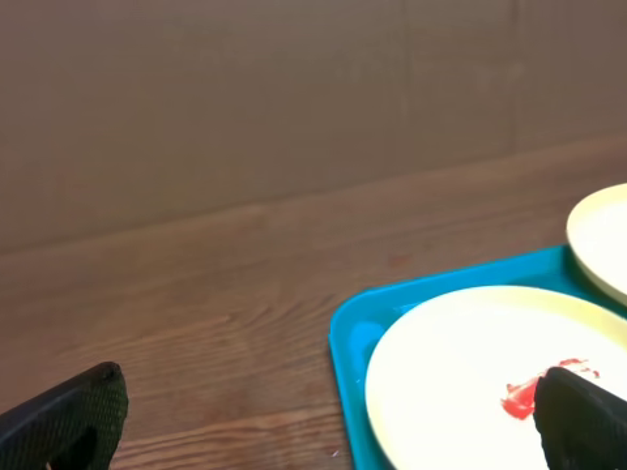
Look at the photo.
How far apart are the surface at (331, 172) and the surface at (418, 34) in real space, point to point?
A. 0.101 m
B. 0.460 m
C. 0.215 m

C. 0.215 m

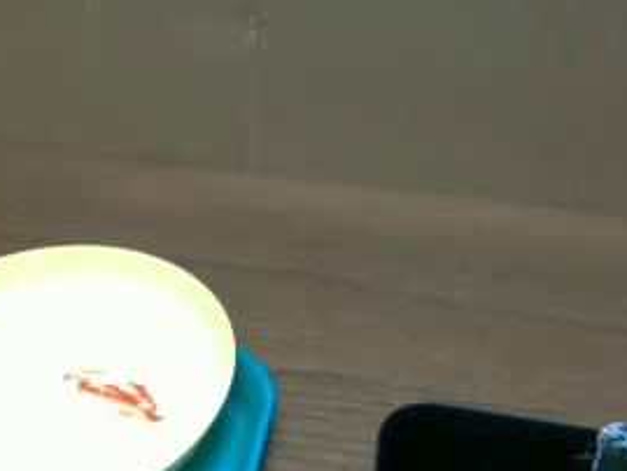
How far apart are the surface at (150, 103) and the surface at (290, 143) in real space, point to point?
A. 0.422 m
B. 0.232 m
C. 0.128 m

C. 0.128 m

